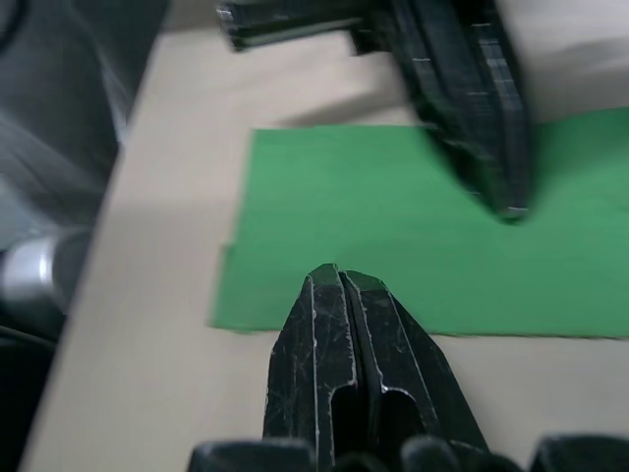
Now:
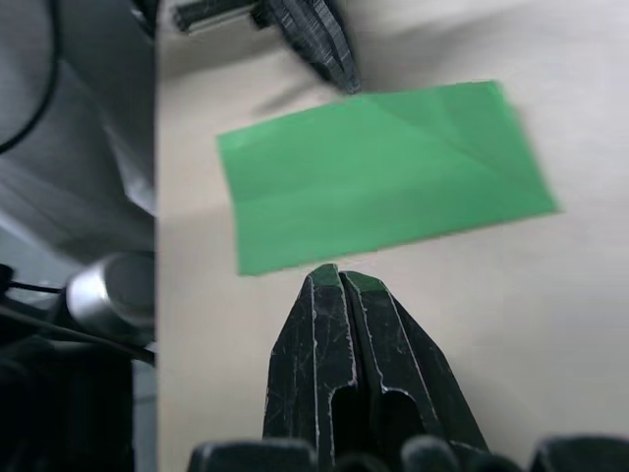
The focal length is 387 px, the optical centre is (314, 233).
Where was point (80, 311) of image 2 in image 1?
[12, 292]
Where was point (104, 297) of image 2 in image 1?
[46, 283]
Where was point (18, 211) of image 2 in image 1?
out of view
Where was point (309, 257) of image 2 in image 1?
hidden
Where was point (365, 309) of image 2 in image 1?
on the gripper
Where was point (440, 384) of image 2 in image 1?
on the gripper
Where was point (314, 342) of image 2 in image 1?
on the gripper
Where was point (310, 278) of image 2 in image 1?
on the gripper
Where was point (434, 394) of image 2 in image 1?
on the gripper
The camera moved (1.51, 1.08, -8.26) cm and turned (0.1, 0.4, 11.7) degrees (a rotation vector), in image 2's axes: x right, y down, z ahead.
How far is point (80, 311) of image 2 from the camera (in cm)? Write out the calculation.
In image 1: (12, 292)
Lens distortion: small
Corrected for the turn = (12, 292) rotated by (-0.1, -0.4, -11.7) degrees = (26, 354)
Disparity in x = 26 - 80 = -54 px
Pixels from centre = 26 - 314 = -288 px
Depth = (focal length * move right - pixels from centre * move ahead) / disparity = (387 * 1.51 - (-288) * (-8.26)) / (-54) = (584.37 - 2378.88) / (-54) = -1794.51 / (-54) = 33.2 cm
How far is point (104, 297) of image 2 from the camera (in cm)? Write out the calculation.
In image 1: (46, 283)
Lens distortion: small
Corrected for the turn = (46, 283) rotated by (-0.1, -0.4, -11.7) degrees = (58, 338)
Disparity in x = 58 - 104 = -46 px
Pixels from centre = 58 - 314 = -256 px
Depth = (focal length * move right - pixels from centre * move ahead) / disparity = (387 * 1.51 - (-256) * (-8.26)) / (-46) = (584.37 - 2114.56) / (-46) = -1530.19 / (-46) = 33.3 cm
